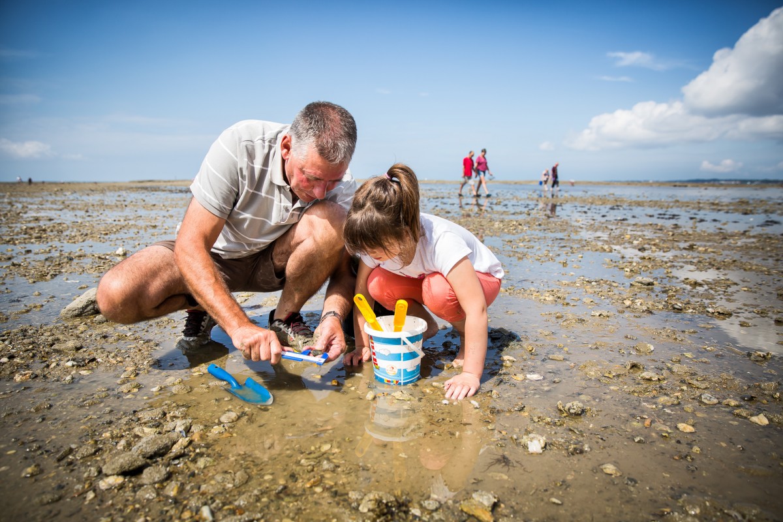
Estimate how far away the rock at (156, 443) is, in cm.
185.3
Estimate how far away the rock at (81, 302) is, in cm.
363.3
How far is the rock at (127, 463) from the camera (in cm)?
172.6
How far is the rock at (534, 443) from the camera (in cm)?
189.9
